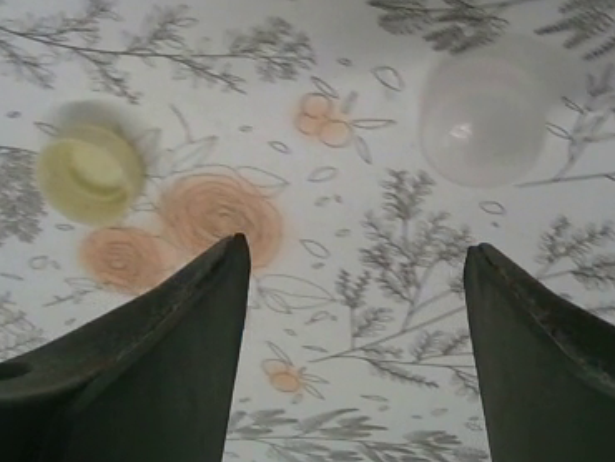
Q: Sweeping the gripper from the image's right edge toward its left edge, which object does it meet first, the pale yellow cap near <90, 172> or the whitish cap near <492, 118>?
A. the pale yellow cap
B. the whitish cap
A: B
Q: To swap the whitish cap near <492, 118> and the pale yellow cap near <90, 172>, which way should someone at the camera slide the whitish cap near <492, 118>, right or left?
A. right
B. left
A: B
